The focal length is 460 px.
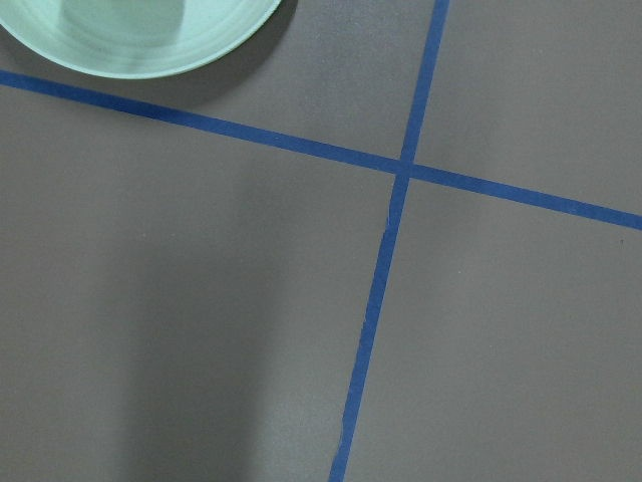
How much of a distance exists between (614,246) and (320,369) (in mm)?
228

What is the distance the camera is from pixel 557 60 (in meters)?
0.33

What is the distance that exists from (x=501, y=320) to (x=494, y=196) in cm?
8.8

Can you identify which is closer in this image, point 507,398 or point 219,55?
point 219,55

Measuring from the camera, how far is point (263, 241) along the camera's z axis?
12.70 inches

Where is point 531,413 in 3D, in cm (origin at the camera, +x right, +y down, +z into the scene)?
(14.9, 12.4, 32.8)

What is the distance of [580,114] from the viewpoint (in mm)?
331

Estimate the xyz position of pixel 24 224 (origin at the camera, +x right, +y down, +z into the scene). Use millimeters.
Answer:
(-203, -10, 316)

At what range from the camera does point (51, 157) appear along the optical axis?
317mm

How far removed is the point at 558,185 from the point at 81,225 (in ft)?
1.10

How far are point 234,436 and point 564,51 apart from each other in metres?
0.36

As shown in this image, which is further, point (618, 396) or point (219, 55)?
point (618, 396)

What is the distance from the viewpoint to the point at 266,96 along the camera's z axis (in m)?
0.32

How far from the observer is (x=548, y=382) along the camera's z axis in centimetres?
32.9

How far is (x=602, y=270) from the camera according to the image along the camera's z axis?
0.33m

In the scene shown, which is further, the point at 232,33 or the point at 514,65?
the point at 514,65

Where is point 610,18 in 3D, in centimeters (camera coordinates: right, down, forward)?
(20.9, -16.0, 33.3)

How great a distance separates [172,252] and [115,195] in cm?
5.5

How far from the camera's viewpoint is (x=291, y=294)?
323 mm

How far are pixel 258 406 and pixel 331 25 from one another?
0.27 metres

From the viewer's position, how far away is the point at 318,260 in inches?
12.75
